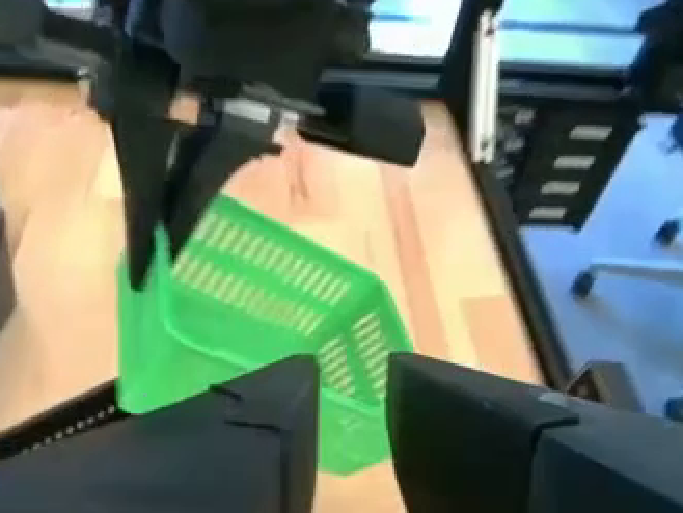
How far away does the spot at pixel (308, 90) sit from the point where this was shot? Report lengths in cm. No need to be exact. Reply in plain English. From the look of it, the spot at pixel (308, 90) is 24 cm from the camera.
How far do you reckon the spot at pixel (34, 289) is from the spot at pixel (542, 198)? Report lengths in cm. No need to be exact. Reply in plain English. The distance from the spot at pixel (34, 289) to the spot at pixel (542, 198) is 67 cm.
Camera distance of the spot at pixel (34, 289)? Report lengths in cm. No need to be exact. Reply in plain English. The spot at pixel (34, 289) appears at a camera distance of 54 cm.
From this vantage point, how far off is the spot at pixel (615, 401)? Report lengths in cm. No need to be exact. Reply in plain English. The picture puts the spot at pixel (615, 401) at a depth of 47 cm.
